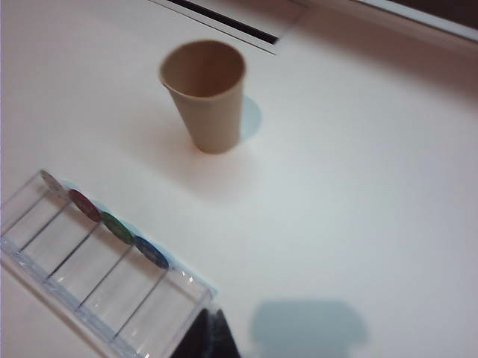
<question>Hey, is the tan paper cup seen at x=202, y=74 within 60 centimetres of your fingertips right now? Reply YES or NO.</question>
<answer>YES.</answer>
